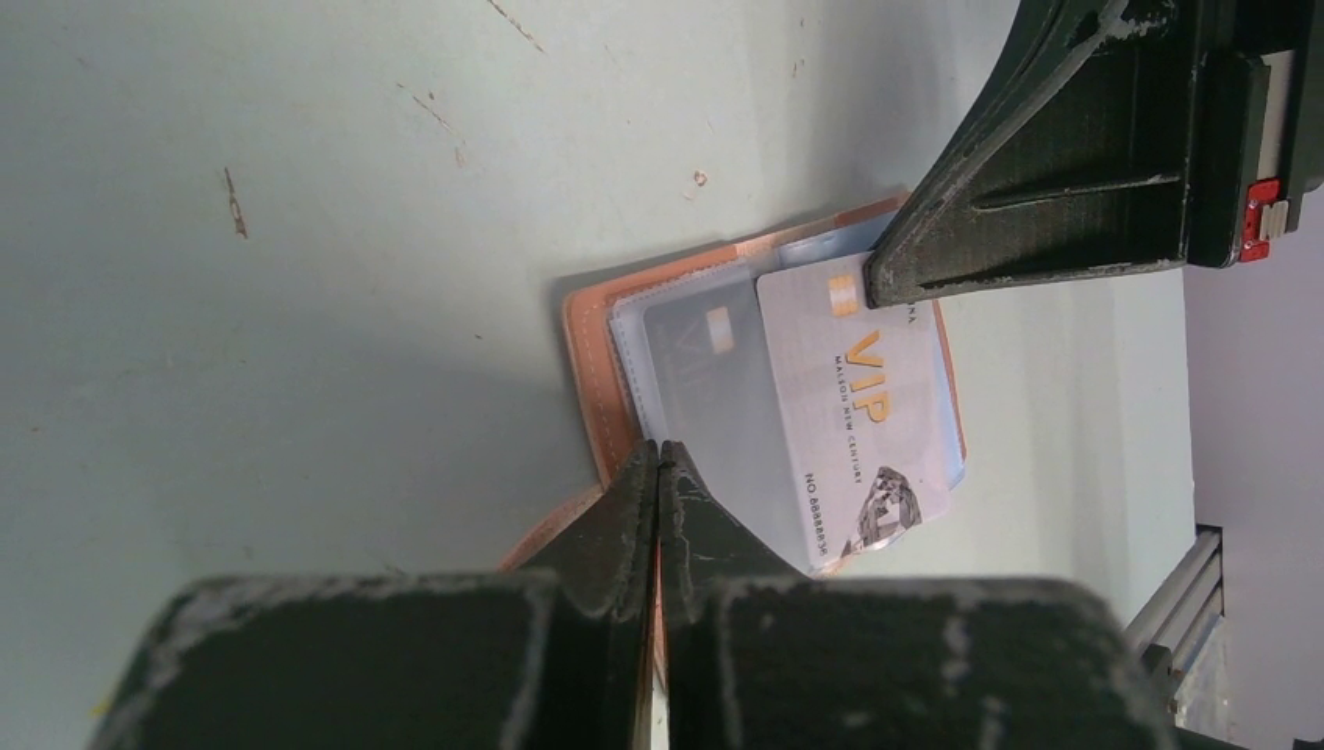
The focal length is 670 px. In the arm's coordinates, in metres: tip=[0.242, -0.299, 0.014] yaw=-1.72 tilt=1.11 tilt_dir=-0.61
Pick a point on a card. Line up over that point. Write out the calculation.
Card: pixel (862, 394)
Spot straight below the gripper: (630, 455)
Error right in the picture ≈ 0.077 m
Error up in the picture ≈ 0.016 m
Picture right, in the arm's axes = (cos(yaw), sin(yaw)) = (cos(-1.72), sin(-1.72)) = (-0.149, -0.989)
Picture up, in the arm's axes = (-sin(yaw), cos(yaw)) = (0.989, -0.149)
Move = error right · picture right + error up · picture up = 0.077 · (-0.149, -0.989) + 0.016 · (0.989, -0.149) = (0.004, -0.079) m
Goal = tip + move = (0.242, -0.299) + (0.004, -0.079) = (0.246, -0.378) m
Length of the move = √(0.004² + (-0.079)²) = 0.079 m
Lined up before moving (within 0.02 m)? 0.079 ≥ 0.02, so no
